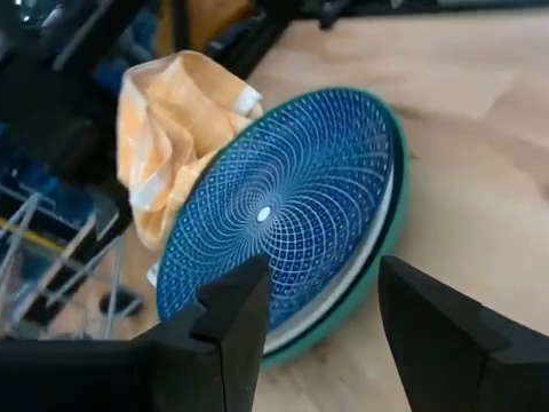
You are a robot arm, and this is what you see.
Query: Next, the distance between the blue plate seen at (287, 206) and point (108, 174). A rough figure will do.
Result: Approximately 36 centimetres
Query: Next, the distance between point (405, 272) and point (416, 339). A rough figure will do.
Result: Approximately 2 centimetres
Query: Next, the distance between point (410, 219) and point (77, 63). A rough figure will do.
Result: Approximately 79 centimetres
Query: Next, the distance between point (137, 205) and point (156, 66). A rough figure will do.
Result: Approximately 23 centimetres
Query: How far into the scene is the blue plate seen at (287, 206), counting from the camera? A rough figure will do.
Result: Approximately 29 centimetres
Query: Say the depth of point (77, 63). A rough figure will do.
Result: Approximately 77 centimetres
